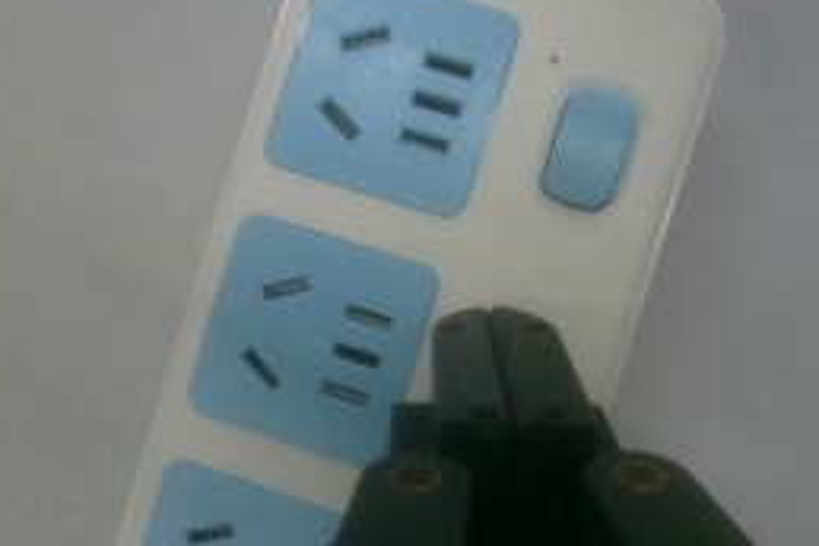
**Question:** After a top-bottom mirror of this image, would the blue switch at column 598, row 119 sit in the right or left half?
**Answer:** Right

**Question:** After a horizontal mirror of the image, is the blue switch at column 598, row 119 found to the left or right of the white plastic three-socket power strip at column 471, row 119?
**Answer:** Left

